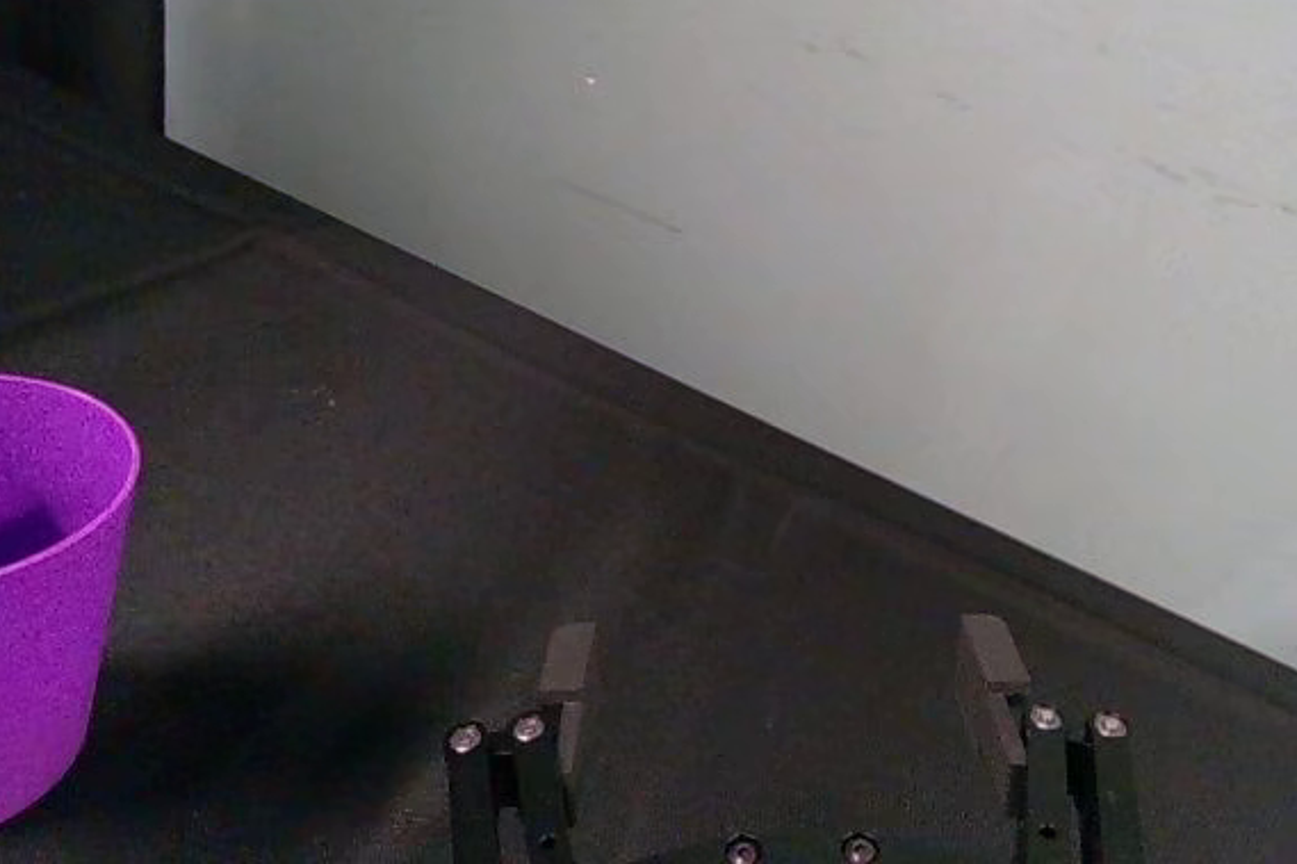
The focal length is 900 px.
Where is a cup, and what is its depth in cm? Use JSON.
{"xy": [62, 452], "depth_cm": 20.2}
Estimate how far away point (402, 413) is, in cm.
35.2
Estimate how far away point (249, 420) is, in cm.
32.3
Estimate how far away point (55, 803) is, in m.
0.204
